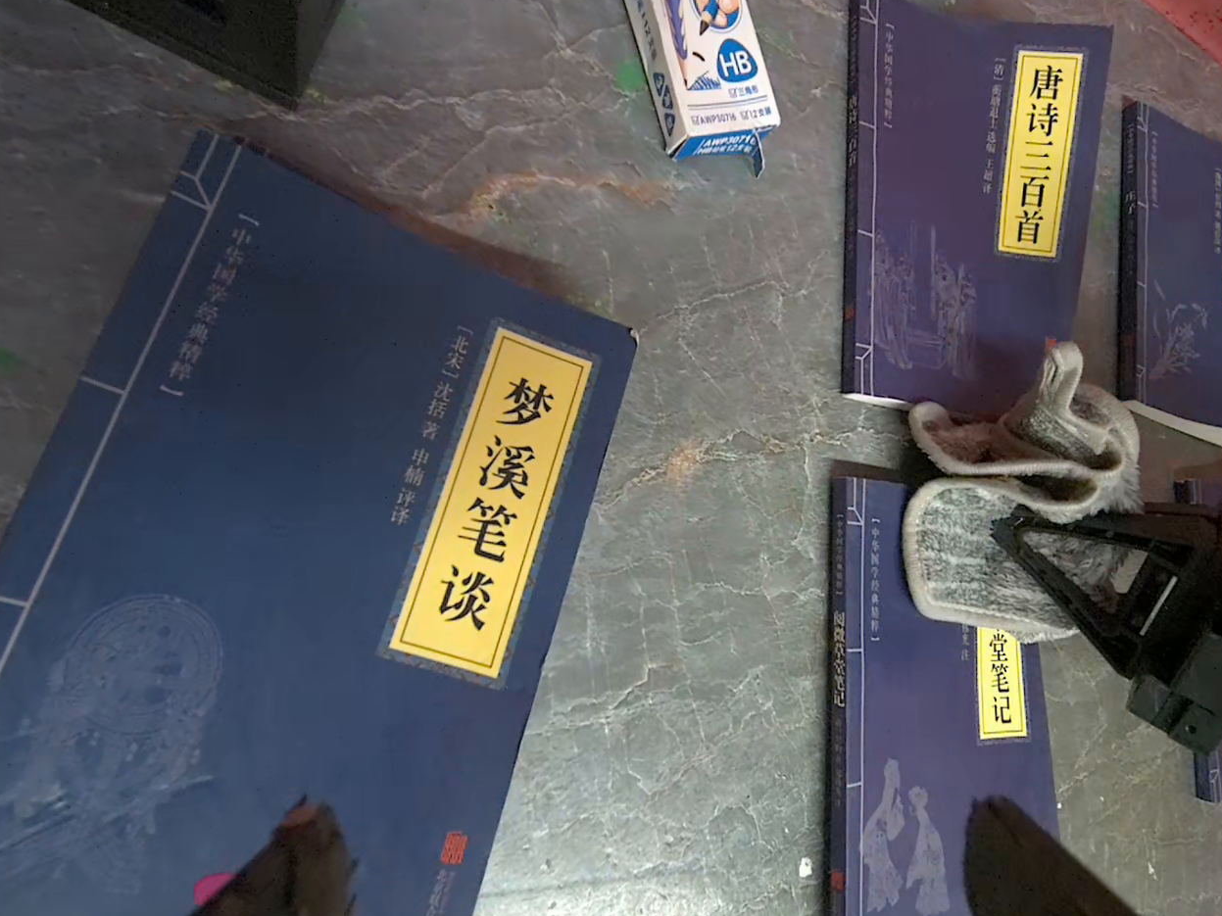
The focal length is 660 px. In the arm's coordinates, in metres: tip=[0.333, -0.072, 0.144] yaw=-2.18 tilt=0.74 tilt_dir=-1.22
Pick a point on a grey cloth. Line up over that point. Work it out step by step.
Grey cloth: pixel (1052, 458)
Spot straight below the gripper: (489, 697)
Offset right in the image ≈ 0.227 m
Offset up in the image ≈ 0.072 m
Image right, in the arm's axes = (cos(yaw), sin(yaw)) = (cos(-2.18), sin(-2.18)) = (-0.572, -0.820)
Image up, in the arm's axes = (-sin(yaw), cos(yaw)) = (0.820, -0.572)
Move = offset right × image right + offset up × image up = 0.227 × (-0.572, -0.820) + 0.072 × (0.820, -0.572) = (-0.071, -0.227) m
Goal = tip + move = (0.333, -0.072) + (-0.071, -0.227) = (0.262, -0.299) m
Length of the move = √((-0.071)² + (-0.227)²) = 0.238 m
Lined up already (within 0.02 m)? 0.238 ≥ 0.02, so no
